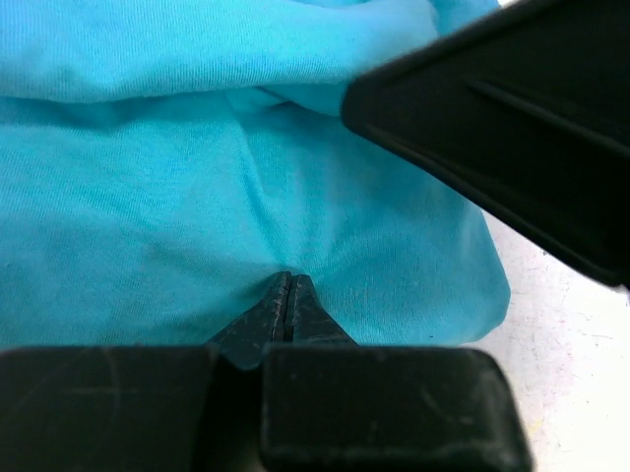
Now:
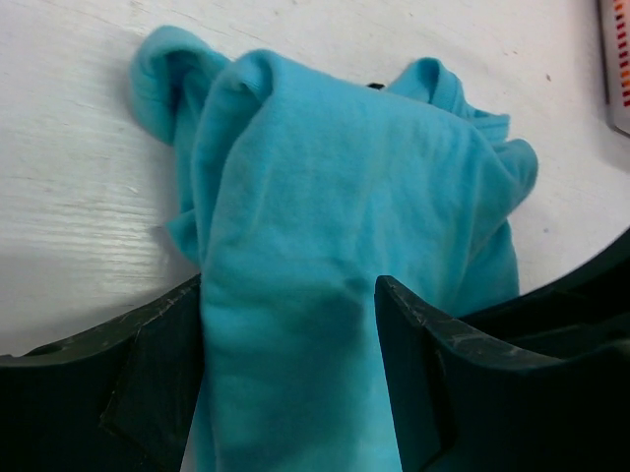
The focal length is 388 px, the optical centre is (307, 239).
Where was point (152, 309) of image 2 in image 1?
on the gripper
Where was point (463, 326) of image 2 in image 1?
on the gripper
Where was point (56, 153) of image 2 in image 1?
out of view
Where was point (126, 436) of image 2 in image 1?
on the gripper
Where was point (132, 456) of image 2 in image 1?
on the gripper
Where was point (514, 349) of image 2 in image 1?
on the gripper
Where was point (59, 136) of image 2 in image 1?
out of view
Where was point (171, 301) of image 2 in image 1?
on the gripper
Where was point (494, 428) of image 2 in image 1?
on the gripper
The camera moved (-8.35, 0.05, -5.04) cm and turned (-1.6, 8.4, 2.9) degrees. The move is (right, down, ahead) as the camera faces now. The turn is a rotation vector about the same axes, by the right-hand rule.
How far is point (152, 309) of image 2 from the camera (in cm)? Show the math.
In image 1: it moves with the camera, so can't triangulate
Depth by eye ~ 10.5 cm
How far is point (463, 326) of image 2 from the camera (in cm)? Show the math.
In image 1: it moves with the camera, so can't triangulate
Depth by eye ~ 9.3 cm
